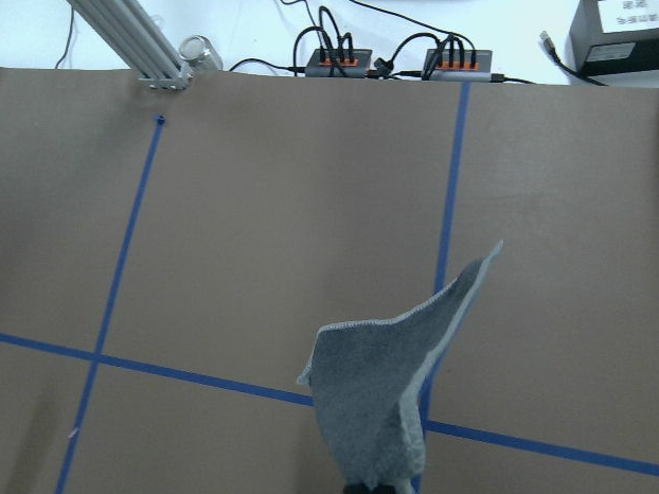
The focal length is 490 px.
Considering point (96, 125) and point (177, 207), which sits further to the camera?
point (96, 125)

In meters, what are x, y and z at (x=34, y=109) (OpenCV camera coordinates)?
(-0.447, -0.208, 0.739)

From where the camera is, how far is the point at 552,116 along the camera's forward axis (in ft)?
1.85

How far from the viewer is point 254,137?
25.24 inches

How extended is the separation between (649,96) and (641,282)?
0.701 feet

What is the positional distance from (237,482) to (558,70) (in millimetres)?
667

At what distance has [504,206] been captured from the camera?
0.55 meters

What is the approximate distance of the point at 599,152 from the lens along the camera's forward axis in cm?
54.0

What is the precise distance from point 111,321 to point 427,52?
0.56 m

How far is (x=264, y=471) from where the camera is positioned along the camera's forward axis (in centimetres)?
52.1

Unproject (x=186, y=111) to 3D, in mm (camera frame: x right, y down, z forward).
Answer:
(-197, -187, 676)

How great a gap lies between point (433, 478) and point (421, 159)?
347mm

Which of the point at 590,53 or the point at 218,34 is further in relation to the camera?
the point at 218,34

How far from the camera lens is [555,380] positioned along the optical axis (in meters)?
0.49

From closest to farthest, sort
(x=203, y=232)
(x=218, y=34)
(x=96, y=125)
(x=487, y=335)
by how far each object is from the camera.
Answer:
1. (x=487, y=335)
2. (x=203, y=232)
3. (x=96, y=125)
4. (x=218, y=34)

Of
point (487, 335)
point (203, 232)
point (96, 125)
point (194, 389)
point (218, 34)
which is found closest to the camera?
point (487, 335)

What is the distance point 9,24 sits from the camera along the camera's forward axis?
0.96 metres

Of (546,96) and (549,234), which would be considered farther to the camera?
(546,96)

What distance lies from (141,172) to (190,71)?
0.15m

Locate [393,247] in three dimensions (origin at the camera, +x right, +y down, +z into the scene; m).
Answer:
(0.073, 0.001, 0.560)

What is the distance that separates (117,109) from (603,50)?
26.02 inches

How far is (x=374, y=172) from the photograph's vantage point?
0.59 m

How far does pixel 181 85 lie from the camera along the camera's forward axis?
2.216 feet
